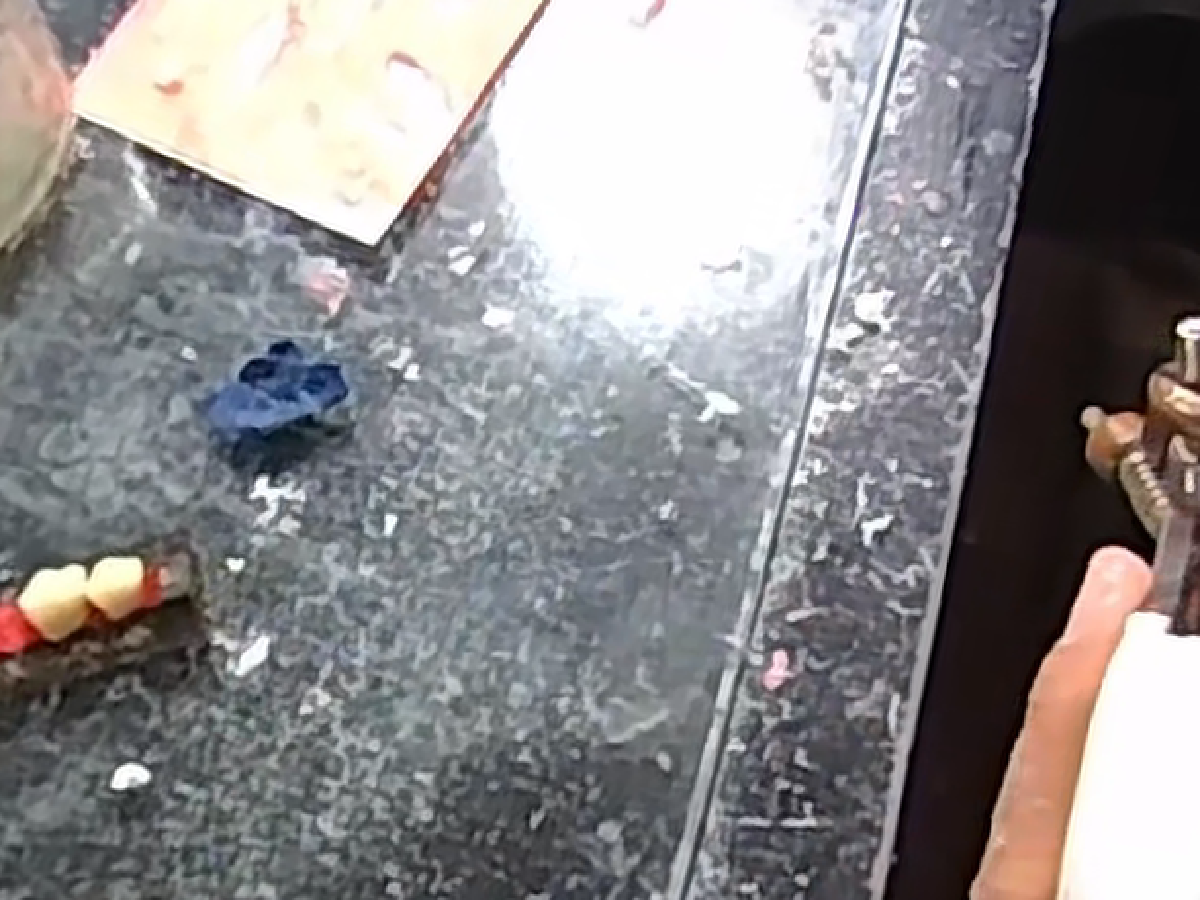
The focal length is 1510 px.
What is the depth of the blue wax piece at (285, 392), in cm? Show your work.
Edges: (205, 419), (341, 368)
Actual size ~ 2.7 cm
Size in pixels = sqrt((341 - 205)**2 + (419 - 368)**2) = 145 px
Distance from the camera = focal length * actual size / size in pixels = 1510 * 2.7 / 145 = 28.1 cm
